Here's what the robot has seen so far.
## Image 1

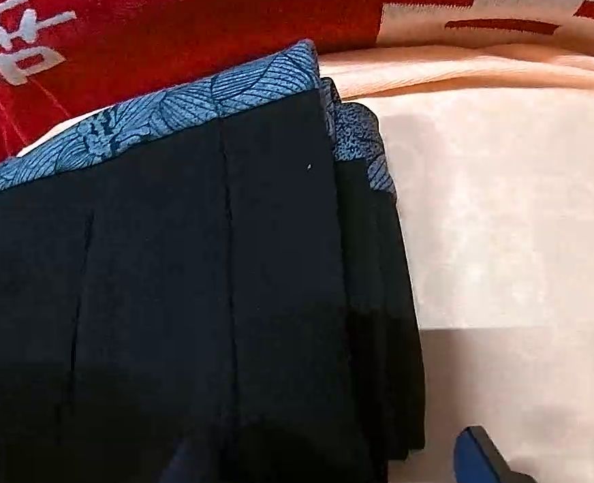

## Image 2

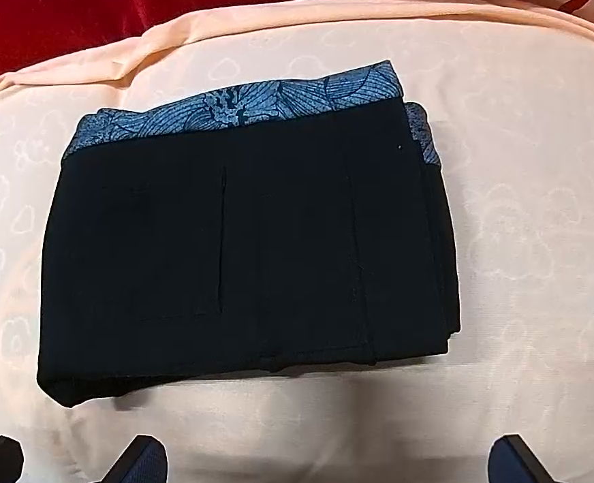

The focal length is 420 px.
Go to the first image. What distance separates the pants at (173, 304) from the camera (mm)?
about 159 mm
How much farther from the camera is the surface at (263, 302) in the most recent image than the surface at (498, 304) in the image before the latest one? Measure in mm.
44 mm
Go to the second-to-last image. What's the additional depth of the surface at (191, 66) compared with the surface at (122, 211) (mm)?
about 78 mm
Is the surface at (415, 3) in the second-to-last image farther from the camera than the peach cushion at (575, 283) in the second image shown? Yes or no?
no
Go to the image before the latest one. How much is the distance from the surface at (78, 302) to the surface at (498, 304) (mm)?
about 194 mm
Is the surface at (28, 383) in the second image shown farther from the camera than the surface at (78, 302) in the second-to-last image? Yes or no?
yes
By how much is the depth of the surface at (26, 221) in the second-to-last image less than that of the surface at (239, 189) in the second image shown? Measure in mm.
48 mm
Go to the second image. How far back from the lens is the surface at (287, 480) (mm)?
about 266 mm
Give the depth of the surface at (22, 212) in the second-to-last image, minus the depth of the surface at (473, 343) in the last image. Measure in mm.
-63 mm
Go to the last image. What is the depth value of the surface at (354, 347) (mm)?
about 208 mm
